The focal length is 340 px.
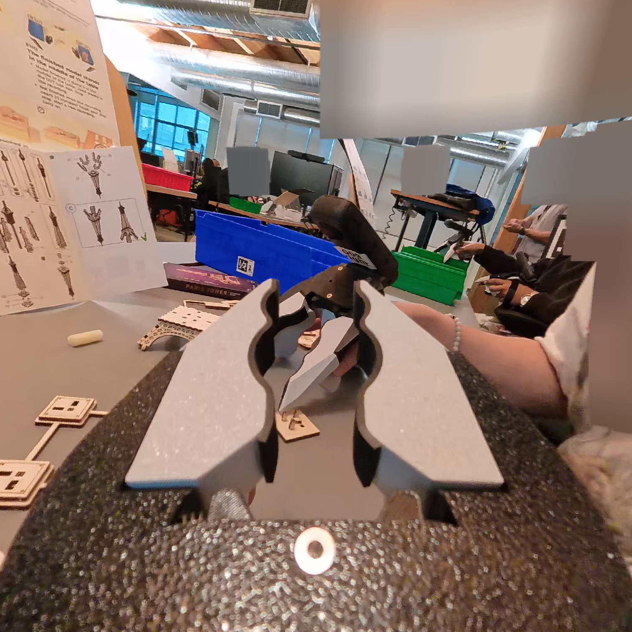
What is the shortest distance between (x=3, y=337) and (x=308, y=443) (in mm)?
266

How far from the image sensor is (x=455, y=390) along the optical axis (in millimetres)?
82

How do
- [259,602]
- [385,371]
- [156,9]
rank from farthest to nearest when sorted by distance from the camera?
[156,9] > [385,371] > [259,602]

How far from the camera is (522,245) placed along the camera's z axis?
8.910 feet

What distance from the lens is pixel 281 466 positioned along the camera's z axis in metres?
0.222

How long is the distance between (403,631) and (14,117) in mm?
528

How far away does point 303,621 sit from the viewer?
0.043 m

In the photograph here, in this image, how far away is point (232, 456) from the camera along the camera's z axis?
0.067 m

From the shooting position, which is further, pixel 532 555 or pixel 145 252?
pixel 145 252

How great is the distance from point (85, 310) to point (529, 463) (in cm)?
41.8

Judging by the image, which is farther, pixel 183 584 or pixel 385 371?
pixel 385 371

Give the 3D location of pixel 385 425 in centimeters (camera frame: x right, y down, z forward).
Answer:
(1.5, 2.4, 7.4)

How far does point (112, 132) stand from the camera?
18.28 inches

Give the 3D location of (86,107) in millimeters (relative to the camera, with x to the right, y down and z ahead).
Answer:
(-291, -265, 435)

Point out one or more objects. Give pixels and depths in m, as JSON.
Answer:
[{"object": "blue bin", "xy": [264, 252], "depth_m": 0.611}]

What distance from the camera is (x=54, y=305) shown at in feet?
1.149

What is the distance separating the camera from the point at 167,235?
15.016ft

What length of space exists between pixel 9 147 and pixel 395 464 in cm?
46.1
